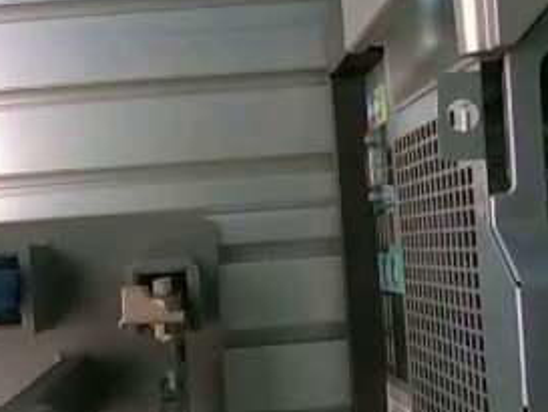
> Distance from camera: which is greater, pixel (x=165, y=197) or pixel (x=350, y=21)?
pixel (x=165, y=197)
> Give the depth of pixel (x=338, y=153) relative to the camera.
about 35.9cm
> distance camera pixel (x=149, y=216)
about 36.4cm
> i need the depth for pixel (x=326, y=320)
about 37.2cm
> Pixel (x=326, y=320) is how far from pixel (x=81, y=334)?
about 11.4cm
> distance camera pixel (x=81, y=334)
about 35.7cm
